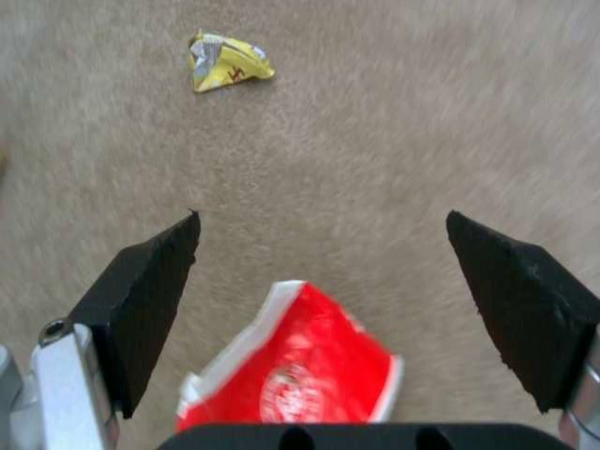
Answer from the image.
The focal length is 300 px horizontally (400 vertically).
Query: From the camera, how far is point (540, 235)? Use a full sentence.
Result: The depth at point (540, 235) is 30.4 centimeters.
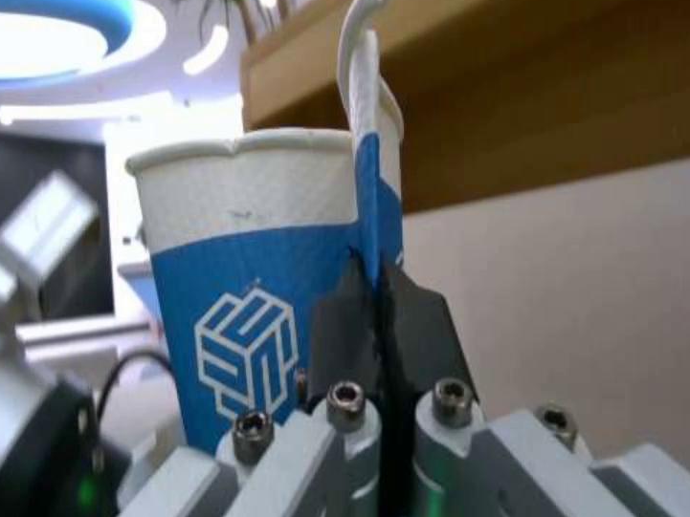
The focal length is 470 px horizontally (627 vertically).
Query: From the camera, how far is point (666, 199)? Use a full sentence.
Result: The depth at point (666, 199) is 95.1 centimeters.
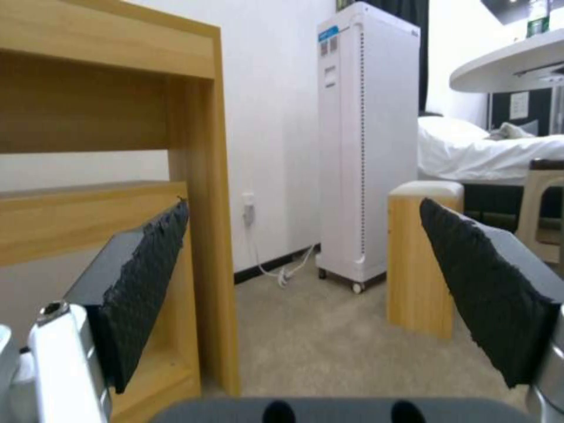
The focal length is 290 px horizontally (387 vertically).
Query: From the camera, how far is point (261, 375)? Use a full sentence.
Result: The depth at point (261, 375) is 93.3 centimeters.
